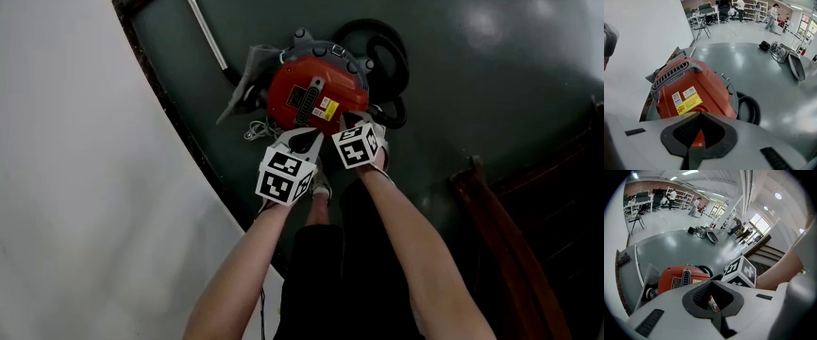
Query: What's the z-distance of pixel x=668, y=39 from the camera?
[1] 0.784 m
[2] 1.461 m
[3] 0.420 m
Result: [1]
Query: What's the z-distance of the yellow sticker at x=686, y=103 from the camera?
[1] 0.199 m
[2] 0.133 m
[3] 0.298 m
Result: [2]
Query: What's the z-distance of pixel x=647, y=78 from the camera?
[1] 0.034 m
[2] 0.066 m
[3] 0.249 m
[4] 0.128 m
Result: [3]
Query: What's the z-distance of the red housing at x=690, y=86 from the camera?
[1] 0.705 m
[2] 0.149 m
[3] 0.250 m
[4] 0.420 m
Result: [2]
Query: What's the z-distance of pixel x=657, y=45 from the camera?
[1] 0.079 m
[2] 0.312 m
[3] 0.157 m
[4] 0.620 m
Result: [4]
Query: What's the z-distance of pixel x=721, y=24 from the camera?
[1] 6.072 m
[2] 2.856 m
[3] 12.908 m
Result: [2]
Query: how far away is pixel x=708, y=46 from the camera in this shot
[1] 3.394 m
[2] 1.013 m
[3] 0.553 m
[4] 1.854 m
Result: [2]
Query: How far back from the lens is pixel x=741, y=108?
[1] 0.856 m
[2] 0.474 m
[3] 0.263 m
Result: [2]
